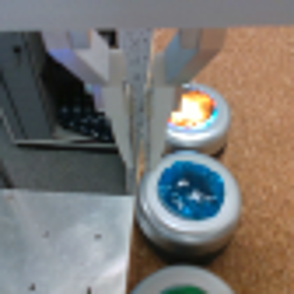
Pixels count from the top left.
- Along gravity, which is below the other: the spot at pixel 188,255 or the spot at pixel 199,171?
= spot at pixel 188,255
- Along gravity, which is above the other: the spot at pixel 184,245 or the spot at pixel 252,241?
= spot at pixel 184,245
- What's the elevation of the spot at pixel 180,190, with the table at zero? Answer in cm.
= 4.5
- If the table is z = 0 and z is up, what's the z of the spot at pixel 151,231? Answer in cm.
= 2.6
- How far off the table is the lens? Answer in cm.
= 23.7
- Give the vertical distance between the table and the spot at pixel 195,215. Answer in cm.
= 4.0
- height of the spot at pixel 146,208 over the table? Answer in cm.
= 3.8
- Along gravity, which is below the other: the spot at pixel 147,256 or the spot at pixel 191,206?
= spot at pixel 147,256
